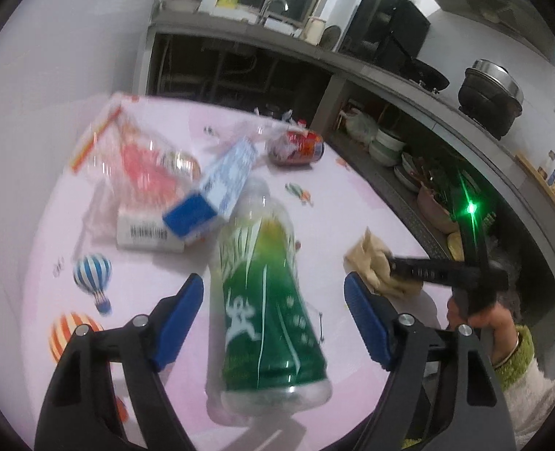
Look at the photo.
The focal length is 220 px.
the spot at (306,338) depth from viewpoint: 11.5 centimeters
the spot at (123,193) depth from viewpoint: 14.7 centimeters
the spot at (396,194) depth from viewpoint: 80.7 centimeters
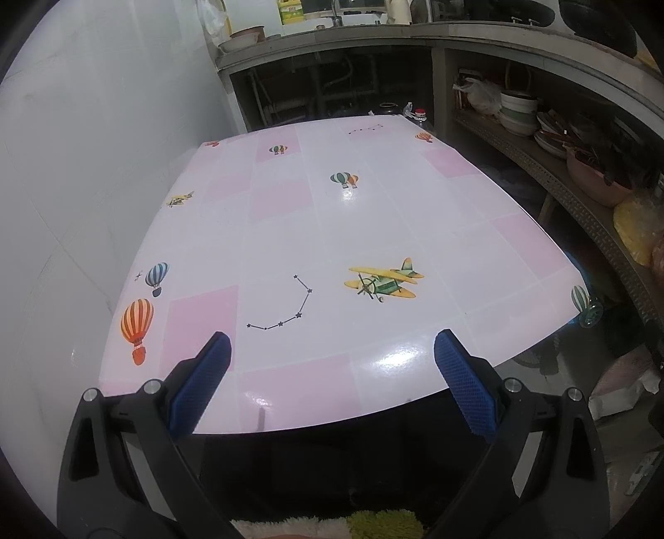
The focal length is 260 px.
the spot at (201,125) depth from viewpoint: 70.9 centimeters
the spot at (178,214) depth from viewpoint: 38.1 centimeters
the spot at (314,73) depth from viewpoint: 117.1 centimeters
